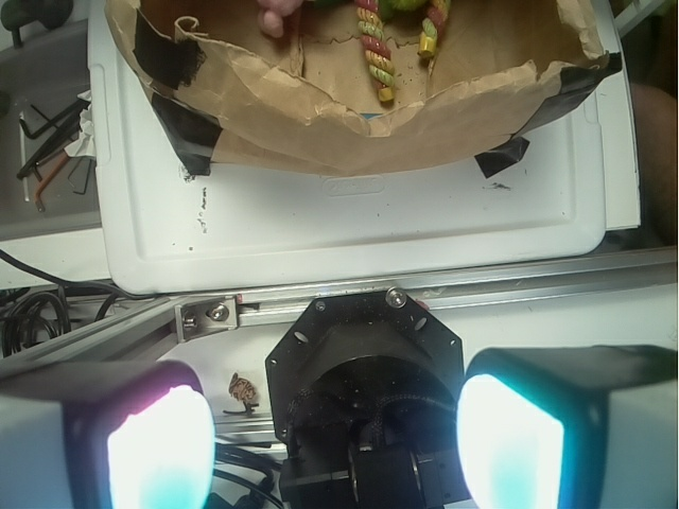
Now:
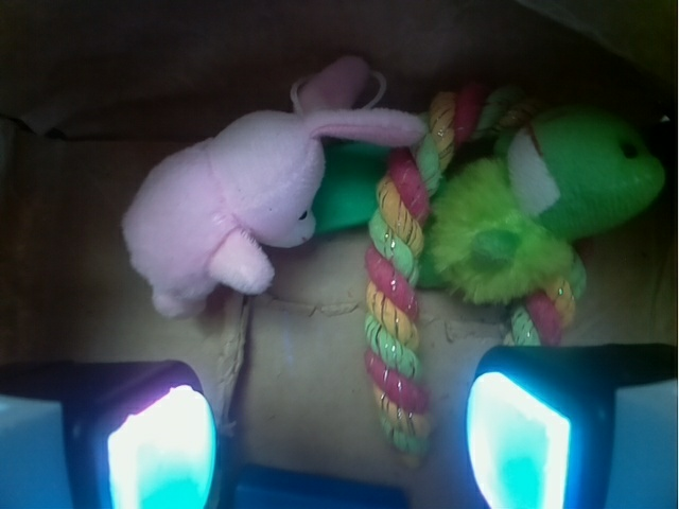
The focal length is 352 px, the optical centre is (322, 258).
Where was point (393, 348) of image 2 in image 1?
[372, 27]
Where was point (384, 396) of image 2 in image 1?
[371, 51]
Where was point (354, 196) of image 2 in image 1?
out of view
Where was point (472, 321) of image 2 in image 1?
[407, 37]
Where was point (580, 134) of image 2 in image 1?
out of view
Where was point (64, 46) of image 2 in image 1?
out of view
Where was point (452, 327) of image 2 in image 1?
[398, 40]
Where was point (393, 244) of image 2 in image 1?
out of view
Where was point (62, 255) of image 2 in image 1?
[195, 33]
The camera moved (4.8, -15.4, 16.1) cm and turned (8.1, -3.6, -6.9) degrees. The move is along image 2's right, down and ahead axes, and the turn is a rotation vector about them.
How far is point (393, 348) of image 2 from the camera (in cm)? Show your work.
Same point in image 1: (372, 27)
Lens distortion: too large to triangulate
Depth by eye ≈ 10.7 cm
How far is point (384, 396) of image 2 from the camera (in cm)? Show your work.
Same point in image 1: (371, 51)
Lens distortion: small
With the camera's turn undone = (371, 51) rotated by (-8.1, 3.6, 6.9) degrees = (410, 119)
Disparity in y = 119 - 396 = -277 px
Pixels from centre = 119 - 258 = -139 px
Depth = (focal length · move down - pixels from centre · move ahead) / disparity = (352 · (-15.4) - (-139) · 16.1) / (-277) = (-5420.8 - (-2237.9)) / (-277) = -3182.9 / (-277) = 11.5 cm
